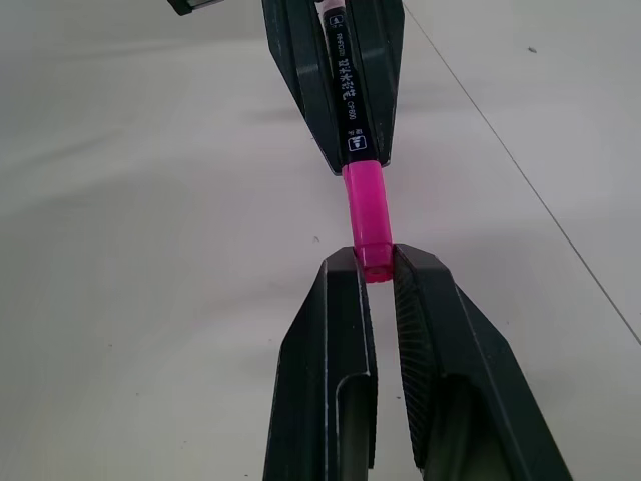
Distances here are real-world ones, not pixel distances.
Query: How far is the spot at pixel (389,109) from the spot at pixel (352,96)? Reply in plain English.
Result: The straight-line distance between the spot at pixel (389,109) and the spot at pixel (352,96) is 1.1 cm.
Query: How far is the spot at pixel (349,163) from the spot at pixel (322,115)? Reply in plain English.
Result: The straight-line distance between the spot at pixel (349,163) and the spot at pixel (322,115) is 1.6 cm.
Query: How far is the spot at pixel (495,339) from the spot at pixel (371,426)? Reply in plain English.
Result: The straight-line distance between the spot at pixel (495,339) and the spot at pixel (371,426) is 2.5 cm.
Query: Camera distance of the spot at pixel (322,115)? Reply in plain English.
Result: From where the picture was taken, the spot at pixel (322,115) is about 10.8 cm away.
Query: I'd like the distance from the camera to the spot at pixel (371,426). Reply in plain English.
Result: The estimated depth of the spot at pixel (371,426) from the camera is 6.3 cm.
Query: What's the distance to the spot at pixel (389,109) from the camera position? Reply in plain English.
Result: The depth of the spot at pixel (389,109) is 10.7 cm.
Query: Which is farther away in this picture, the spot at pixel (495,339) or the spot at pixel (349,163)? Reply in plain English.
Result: In terms of distance to the camera, between the spot at pixel (495,339) and the spot at pixel (349,163) the larger belongs to the spot at pixel (349,163).
